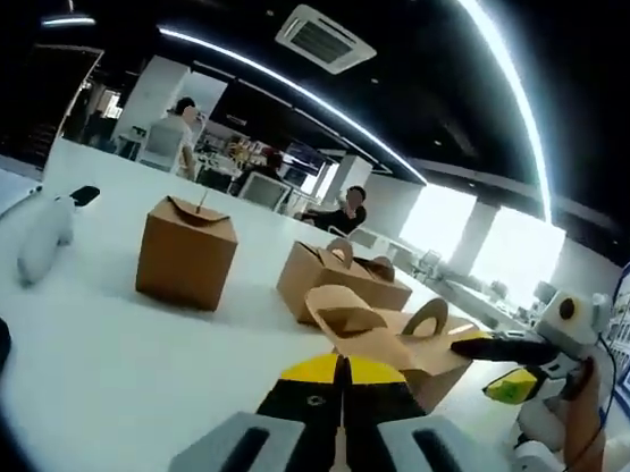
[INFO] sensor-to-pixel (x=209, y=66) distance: 358 cm.
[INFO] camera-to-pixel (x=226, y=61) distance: 332 cm.
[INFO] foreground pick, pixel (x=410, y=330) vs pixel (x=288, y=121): Pixel (x=410, y=330).
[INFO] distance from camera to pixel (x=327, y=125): 505 cm.
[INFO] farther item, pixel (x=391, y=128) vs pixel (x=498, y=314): Pixel (x=391, y=128).
